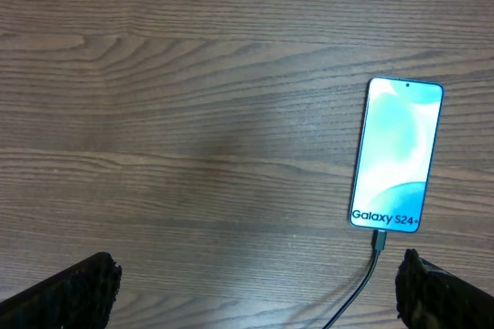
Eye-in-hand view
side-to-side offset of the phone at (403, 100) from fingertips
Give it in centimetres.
right 14.5

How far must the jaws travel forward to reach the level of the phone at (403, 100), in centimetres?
22.9

